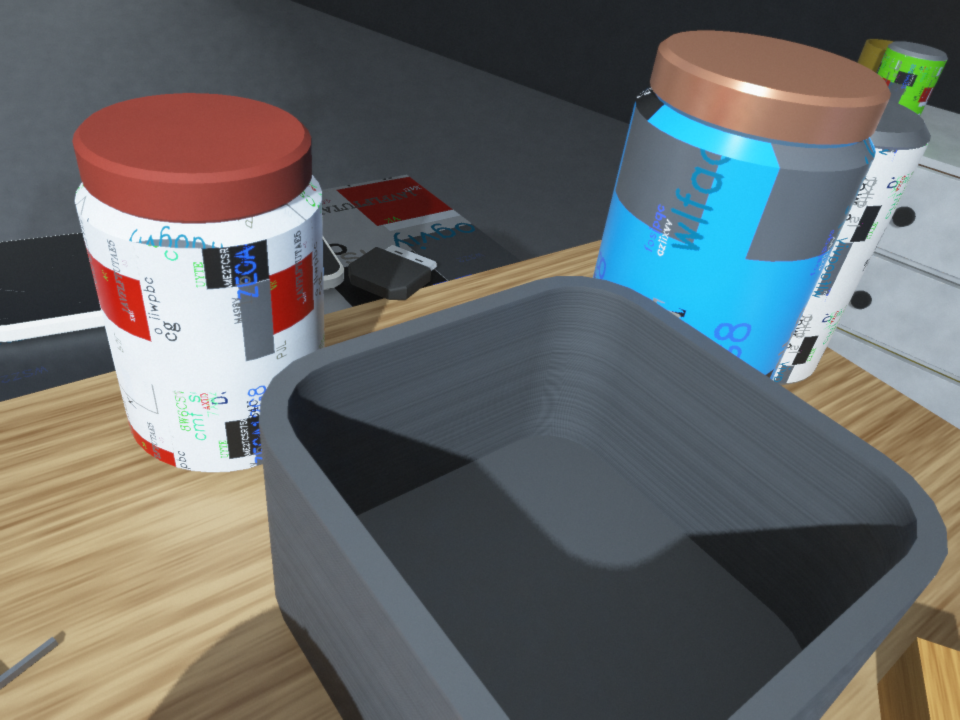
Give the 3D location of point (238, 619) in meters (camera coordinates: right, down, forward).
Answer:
(-0.072, 0.078, 0.220)

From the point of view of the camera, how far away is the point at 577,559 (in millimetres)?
248

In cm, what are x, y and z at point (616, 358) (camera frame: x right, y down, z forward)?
(4.9, -0.1, 26.3)

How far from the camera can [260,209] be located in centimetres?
20.9

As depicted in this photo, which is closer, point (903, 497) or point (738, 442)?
point (903, 497)

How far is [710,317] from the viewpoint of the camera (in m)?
0.25

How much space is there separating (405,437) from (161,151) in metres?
0.11

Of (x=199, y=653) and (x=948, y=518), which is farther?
(x=948, y=518)

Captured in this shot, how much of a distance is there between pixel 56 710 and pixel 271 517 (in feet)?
0.24

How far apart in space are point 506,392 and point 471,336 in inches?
1.50

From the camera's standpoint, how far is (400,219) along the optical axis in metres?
0.44

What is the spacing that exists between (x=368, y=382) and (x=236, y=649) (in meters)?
0.09

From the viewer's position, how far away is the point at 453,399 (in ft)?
0.82

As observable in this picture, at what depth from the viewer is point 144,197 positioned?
0.20 metres

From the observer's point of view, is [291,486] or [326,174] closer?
[291,486]

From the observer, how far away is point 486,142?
8.640 ft

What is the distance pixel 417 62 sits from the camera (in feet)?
10.84
